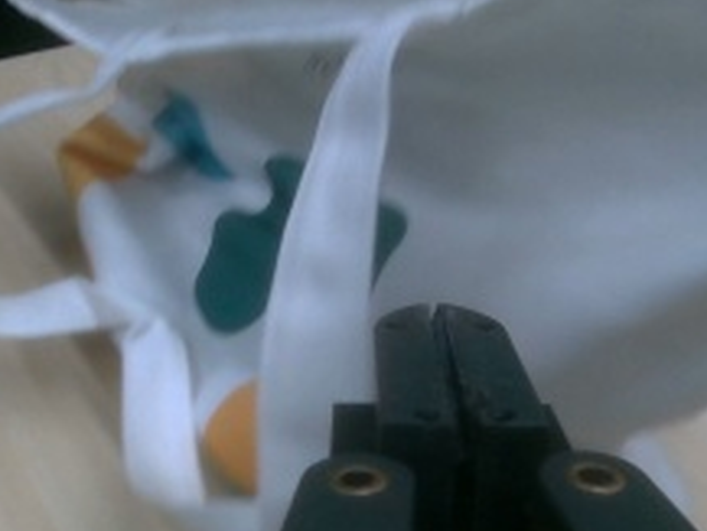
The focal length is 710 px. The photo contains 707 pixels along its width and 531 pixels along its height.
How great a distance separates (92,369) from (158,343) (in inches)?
2.98

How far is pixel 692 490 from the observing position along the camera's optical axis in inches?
11.47

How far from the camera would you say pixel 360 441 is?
8.2cm

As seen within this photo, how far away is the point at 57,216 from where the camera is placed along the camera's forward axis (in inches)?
15.85

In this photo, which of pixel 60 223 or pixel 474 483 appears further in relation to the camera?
pixel 60 223

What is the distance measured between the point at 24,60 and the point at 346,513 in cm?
55.7

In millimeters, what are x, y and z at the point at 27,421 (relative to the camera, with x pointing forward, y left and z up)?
(298, 138, -66)

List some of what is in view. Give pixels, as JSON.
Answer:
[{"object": "vertical white strap", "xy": [320, 272]}]

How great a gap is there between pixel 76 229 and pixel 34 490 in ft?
0.539

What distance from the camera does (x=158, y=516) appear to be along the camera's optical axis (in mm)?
268

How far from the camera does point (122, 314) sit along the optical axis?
27.6 centimetres

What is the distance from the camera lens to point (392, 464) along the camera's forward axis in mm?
70

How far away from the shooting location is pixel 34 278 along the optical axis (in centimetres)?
36.4

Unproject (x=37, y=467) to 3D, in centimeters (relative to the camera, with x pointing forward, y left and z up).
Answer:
(28.2, 12.7, -8.1)

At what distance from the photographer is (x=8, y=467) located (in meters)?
0.280

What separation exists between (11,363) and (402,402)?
0.292 metres
